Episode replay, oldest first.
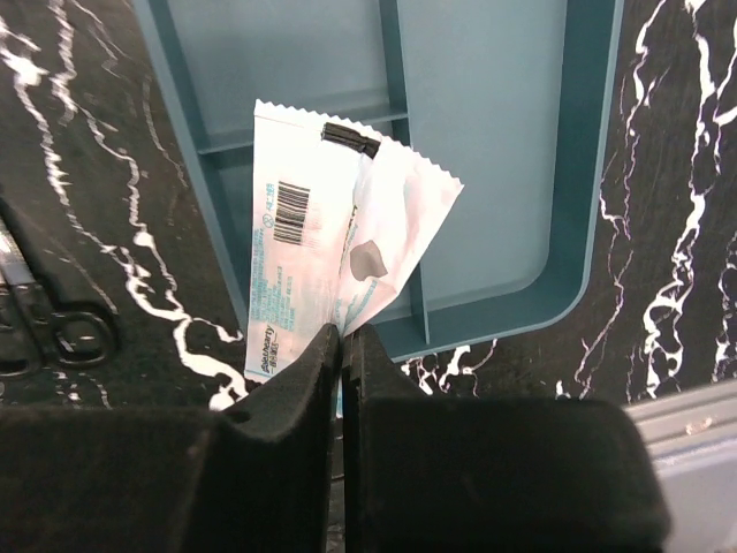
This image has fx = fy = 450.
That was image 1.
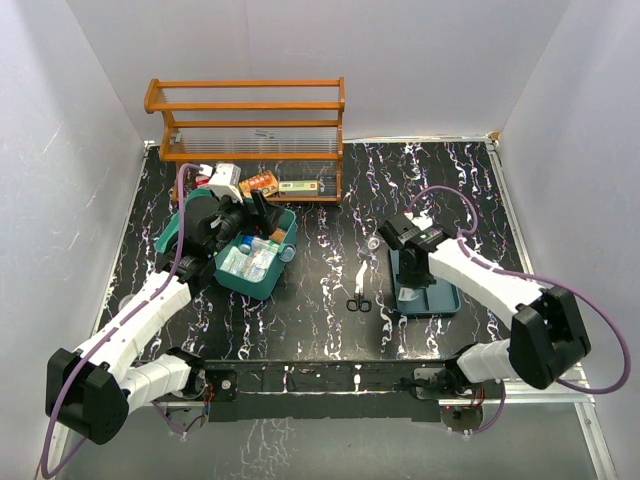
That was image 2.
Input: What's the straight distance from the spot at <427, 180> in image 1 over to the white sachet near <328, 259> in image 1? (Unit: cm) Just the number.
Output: 3.9
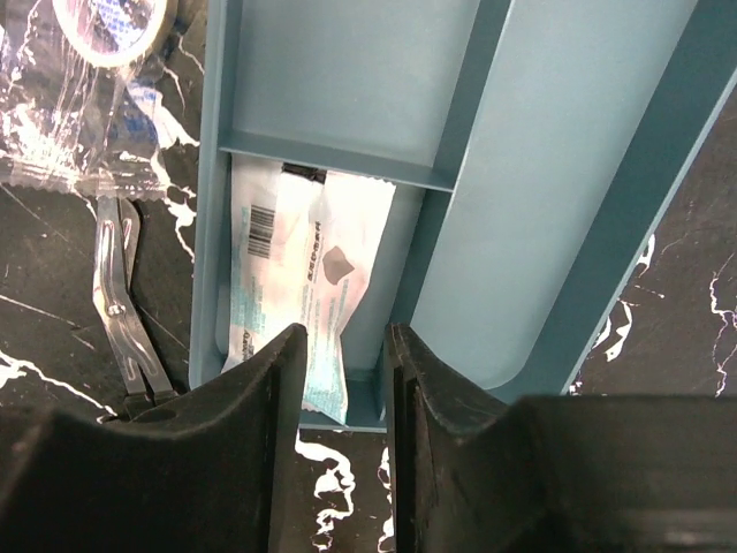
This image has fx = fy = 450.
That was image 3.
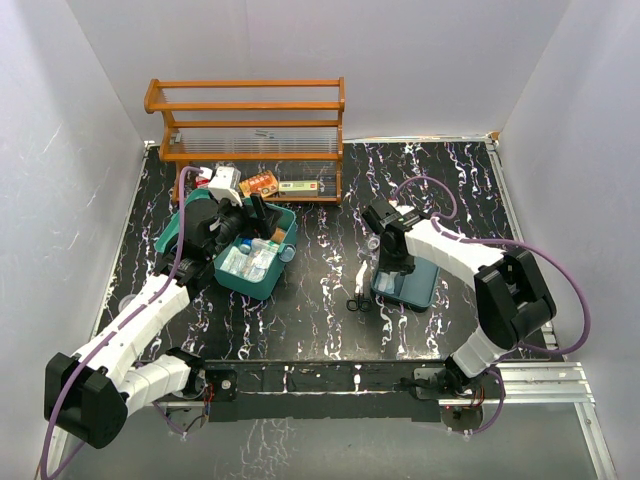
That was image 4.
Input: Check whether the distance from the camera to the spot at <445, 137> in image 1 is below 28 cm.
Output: yep
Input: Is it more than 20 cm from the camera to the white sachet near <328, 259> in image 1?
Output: nope
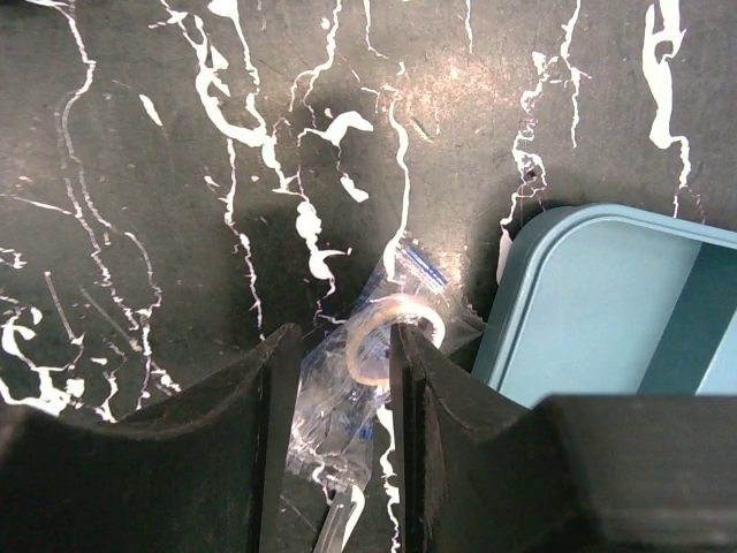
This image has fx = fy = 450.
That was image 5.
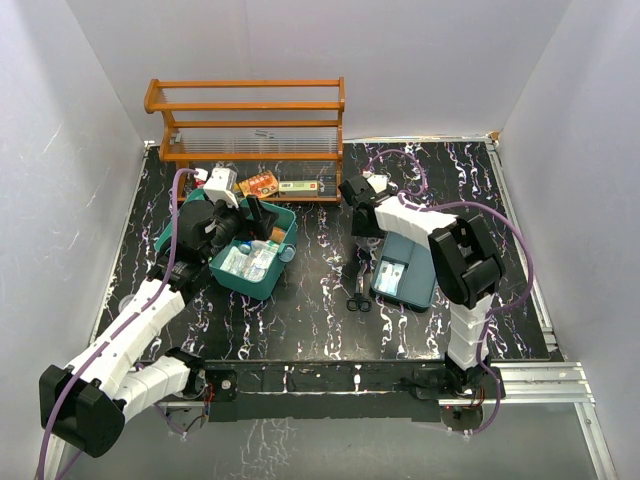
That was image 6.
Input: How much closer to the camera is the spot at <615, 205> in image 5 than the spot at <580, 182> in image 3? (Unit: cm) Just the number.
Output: 4.3
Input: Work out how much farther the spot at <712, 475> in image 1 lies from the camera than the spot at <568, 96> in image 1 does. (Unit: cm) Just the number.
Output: 18.9
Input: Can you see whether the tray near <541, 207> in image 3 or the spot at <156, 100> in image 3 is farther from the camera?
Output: tray near <541, 207> in image 3
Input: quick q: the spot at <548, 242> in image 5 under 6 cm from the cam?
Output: nope
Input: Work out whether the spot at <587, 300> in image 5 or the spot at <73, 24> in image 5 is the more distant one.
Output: spot at <587, 300> in image 5
